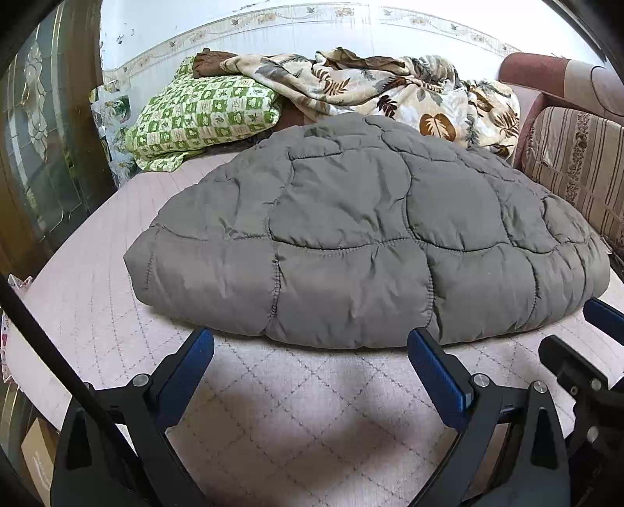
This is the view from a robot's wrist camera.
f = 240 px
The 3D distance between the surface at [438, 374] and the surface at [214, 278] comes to 13.2 centimetres.
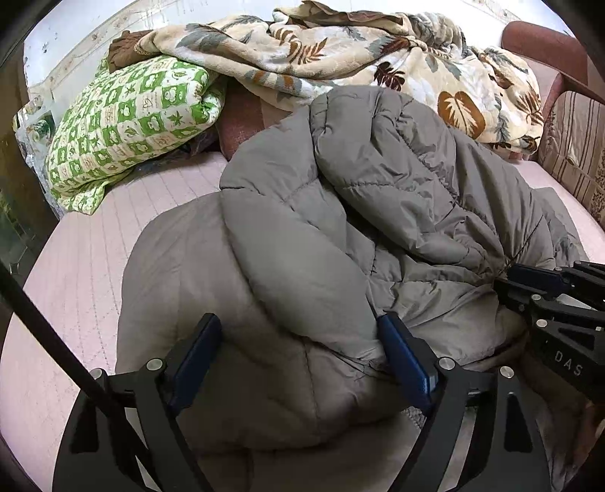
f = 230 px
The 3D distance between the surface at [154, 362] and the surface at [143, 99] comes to 38.2 centimetres.
